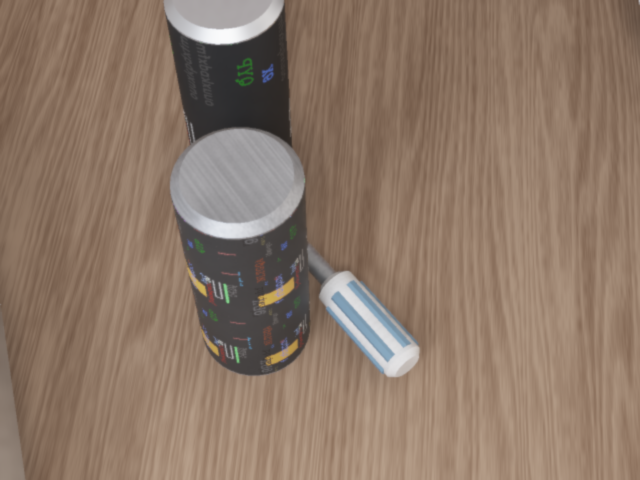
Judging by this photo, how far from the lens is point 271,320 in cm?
47.8

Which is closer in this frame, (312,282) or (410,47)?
(312,282)

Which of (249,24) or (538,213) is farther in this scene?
(538,213)

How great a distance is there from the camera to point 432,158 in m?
0.594

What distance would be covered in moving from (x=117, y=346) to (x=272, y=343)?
0.287 ft

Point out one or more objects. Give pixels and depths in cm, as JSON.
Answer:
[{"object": "can", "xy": [245, 247], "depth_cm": 42.2}]

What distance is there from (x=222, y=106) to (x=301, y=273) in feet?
0.300

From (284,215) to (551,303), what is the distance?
0.610ft

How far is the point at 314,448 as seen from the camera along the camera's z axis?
50.8 centimetres

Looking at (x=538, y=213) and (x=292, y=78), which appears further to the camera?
(x=292, y=78)

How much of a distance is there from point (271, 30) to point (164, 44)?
0.179m

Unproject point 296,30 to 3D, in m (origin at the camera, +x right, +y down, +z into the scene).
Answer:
(-0.014, -0.123, 0.643)

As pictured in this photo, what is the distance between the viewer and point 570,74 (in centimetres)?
62.4

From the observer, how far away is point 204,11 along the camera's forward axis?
1.545 feet

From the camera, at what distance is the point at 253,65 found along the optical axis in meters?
0.484

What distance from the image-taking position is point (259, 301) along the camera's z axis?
460 mm

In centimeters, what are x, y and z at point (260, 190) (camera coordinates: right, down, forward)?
(-2.3, -1.9, 42.2)

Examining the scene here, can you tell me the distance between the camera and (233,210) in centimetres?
41.7
